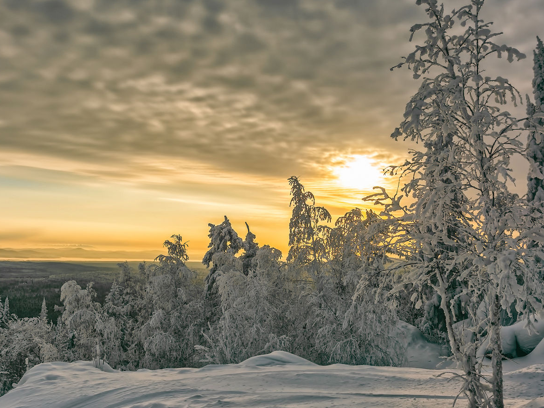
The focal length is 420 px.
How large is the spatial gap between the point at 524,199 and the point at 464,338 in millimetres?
1919

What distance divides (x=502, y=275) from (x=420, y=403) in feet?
9.93

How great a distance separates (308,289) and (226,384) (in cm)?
1074

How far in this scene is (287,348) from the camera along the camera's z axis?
18574 mm

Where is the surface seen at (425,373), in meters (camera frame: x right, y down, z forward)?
(3.36, 3.75, 9.46)

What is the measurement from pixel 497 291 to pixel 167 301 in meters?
22.5

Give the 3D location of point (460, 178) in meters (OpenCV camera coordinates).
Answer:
(2.41, -0.32, 5.55)

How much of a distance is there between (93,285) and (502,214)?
27.1 metres

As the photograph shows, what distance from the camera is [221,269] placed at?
22.6 m

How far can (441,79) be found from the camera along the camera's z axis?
5.83 meters

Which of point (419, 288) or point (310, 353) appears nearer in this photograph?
point (419, 288)

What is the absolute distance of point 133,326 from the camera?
27.3m

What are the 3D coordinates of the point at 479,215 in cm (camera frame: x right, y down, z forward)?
(250, 15, 525)

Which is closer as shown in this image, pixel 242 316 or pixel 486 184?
pixel 486 184

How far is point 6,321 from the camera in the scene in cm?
3686

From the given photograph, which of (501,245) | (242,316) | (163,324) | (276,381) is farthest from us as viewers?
(163,324)

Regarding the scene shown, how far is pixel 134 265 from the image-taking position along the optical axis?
29723 mm

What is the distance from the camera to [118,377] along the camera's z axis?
9688 millimetres

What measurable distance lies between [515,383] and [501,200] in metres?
4.36

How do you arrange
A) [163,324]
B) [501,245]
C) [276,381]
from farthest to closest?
1. [163,324]
2. [276,381]
3. [501,245]

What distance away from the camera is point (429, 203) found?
5.34 m

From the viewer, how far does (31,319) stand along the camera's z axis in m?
29.6

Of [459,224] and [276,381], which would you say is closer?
[459,224]
